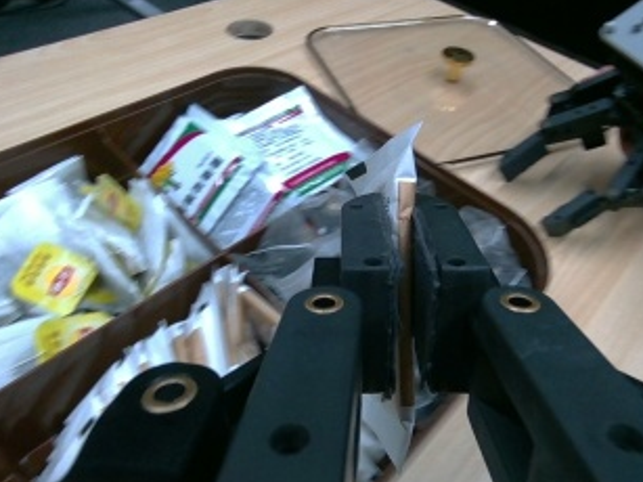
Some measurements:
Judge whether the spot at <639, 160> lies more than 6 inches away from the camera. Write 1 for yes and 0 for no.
1
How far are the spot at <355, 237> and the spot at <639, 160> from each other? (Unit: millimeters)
275
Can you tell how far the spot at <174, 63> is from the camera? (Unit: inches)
17.7
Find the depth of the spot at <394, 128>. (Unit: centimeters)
39.4
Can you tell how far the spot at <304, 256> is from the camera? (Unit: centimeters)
22.3
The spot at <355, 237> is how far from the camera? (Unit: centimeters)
9.6
